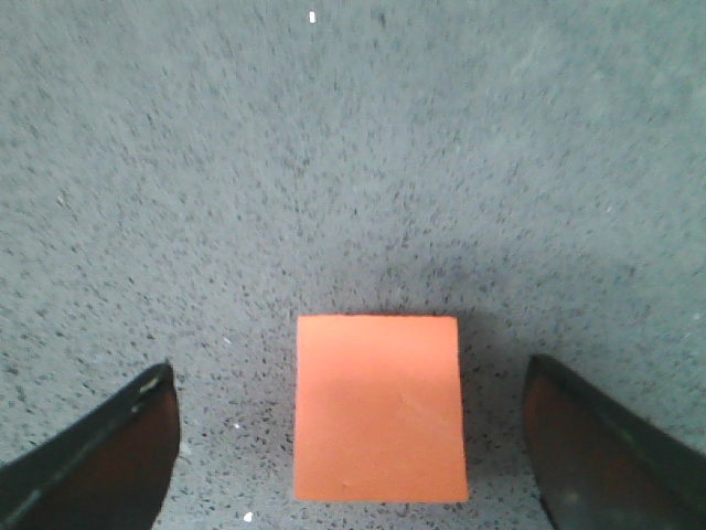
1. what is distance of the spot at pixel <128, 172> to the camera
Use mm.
Estimated at 286 mm.
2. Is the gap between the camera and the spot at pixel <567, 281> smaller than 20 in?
yes
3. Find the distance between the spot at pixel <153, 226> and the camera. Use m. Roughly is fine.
The camera is 0.28 m from the spot at pixel <153, 226>.
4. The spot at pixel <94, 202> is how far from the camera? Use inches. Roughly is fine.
Looks like 11 in.
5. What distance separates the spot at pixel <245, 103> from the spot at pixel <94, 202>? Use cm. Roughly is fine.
Just about 10 cm.
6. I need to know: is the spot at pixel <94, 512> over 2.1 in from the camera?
yes
